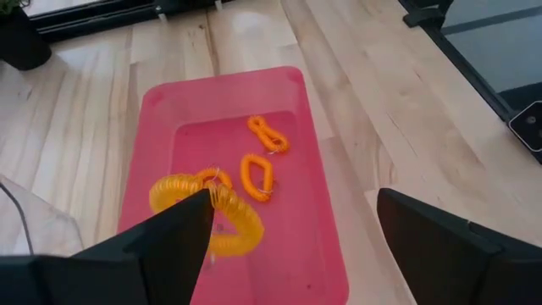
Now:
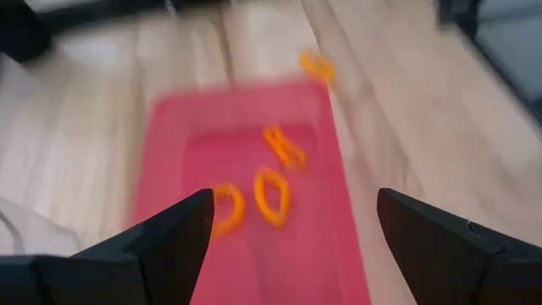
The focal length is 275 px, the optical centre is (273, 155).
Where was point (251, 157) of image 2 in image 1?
[236, 143]
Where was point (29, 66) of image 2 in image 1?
[25, 71]
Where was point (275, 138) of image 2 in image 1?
[259, 126]
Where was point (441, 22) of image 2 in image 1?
[410, 21]
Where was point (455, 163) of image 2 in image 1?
[423, 142]
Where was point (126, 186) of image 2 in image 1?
[120, 174]
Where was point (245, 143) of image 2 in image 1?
[231, 132]
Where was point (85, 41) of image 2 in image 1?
[80, 47]
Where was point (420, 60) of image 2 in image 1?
[391, 54]
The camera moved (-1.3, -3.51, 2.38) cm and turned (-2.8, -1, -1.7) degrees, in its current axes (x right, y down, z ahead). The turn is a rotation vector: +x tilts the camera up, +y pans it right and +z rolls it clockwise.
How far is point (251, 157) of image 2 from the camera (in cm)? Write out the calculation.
Match in image 1: (236, 143)
Lens distortion: small
Corrected for the turn = (236, 143) rotated by (2.8, 1, 1.7) degrees = (241, 129)
Parallax in y = 129 - 157 = -28 px
Pixels from centre = 129 - 155 = -26 px
Depth = (focal length · move down - pixels from centre · move ahead) / parallax = (275 · (-3.51) - (-26) · 2.38) / (-28) = (-965.25 - (-61.88)) / (-28) = -903.37 / (-28) = 32.3 cm
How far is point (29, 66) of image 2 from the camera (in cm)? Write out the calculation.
Match in image 1: (25, 71)
Lens distortion: small
Corrected for the turn = (25, 71) rotated by (2.8, 1, 1.7) degrees = (32, 50)
Parallax in y = 50 - 66 = -16 px
Pixels from centre = 50 - 155 = -105 px
Depth = (focal length · move down - pixels from centre · move ahead) / parallax = (275 · (-3.51) - (-105) · 2.38) / (-16) = (-965.25 - (-249.9)) / (-16) = -715.35 / (-16) = 44.7 cm
